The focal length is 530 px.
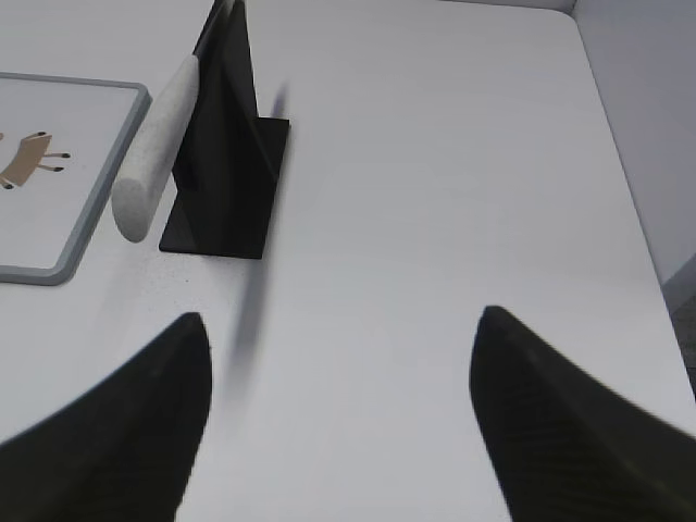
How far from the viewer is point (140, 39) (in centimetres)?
55.3

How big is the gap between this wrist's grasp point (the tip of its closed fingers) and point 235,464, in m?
0.233

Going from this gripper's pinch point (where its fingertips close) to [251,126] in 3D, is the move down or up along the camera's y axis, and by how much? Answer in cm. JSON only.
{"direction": "up", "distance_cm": 11.2}

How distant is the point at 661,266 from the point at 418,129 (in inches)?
9.03

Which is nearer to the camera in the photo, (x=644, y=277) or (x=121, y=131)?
(x=644, y=277)

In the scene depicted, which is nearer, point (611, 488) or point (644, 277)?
point (611, 488)

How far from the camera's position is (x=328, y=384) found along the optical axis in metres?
0.348

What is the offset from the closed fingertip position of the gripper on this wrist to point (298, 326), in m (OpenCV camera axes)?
(-0.035, 0.034, 0.250)

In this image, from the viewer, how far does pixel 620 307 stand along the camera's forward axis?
0.393 m

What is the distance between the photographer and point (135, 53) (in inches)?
21.26

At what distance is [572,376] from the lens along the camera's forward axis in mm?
89

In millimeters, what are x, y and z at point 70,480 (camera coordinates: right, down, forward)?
(-33, 28, 63)

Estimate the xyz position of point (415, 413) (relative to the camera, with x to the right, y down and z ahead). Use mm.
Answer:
(42, 110, 340)

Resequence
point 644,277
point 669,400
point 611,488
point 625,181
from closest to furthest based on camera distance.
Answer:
point 611,488 → point 669,400 → point 644,277 → point 625,181

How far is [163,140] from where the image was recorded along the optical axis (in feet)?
0.889

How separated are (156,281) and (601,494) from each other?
1.197ft

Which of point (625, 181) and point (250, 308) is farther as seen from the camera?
point (625, 181)

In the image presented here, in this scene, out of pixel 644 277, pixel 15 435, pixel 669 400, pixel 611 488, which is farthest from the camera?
pixel 644 277

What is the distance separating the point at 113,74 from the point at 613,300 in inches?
19.13

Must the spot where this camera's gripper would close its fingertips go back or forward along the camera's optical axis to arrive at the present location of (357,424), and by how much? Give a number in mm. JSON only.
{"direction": "forward", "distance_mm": 213}

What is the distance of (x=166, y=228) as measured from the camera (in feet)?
1.354

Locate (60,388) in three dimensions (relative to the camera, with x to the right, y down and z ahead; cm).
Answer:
(-18.3, 9.3, 34.0)

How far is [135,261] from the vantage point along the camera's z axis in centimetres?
39.8

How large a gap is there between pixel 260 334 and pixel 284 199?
0.122 metres

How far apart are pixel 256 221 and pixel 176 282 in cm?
7.6

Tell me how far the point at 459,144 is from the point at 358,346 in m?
0.222

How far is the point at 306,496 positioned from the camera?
309 millimetres
